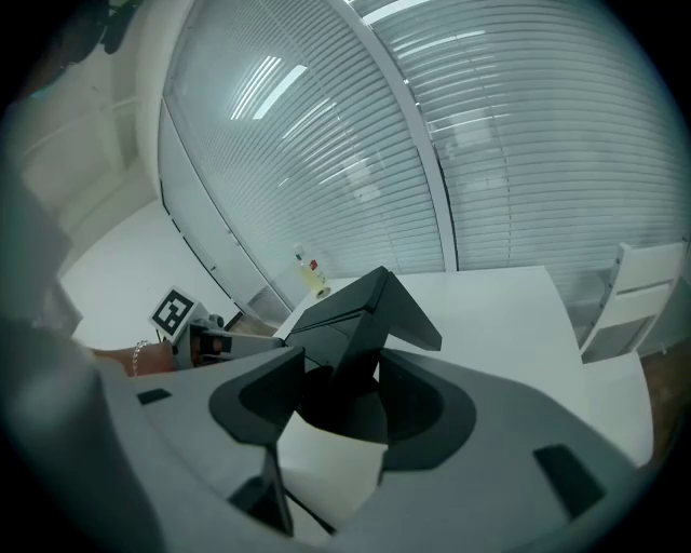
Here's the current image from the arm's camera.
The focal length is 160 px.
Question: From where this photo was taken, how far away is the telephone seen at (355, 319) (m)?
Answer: 0.100 meters from the camera.

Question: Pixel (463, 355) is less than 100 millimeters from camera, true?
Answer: no

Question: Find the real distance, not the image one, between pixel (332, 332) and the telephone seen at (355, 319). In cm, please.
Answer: Close to 2.1 centimeters.

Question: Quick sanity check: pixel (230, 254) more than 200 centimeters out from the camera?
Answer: no

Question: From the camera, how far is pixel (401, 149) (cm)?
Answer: 32.5 centimeters, roughly.

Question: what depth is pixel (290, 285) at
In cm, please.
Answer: 99.2 centimeters.

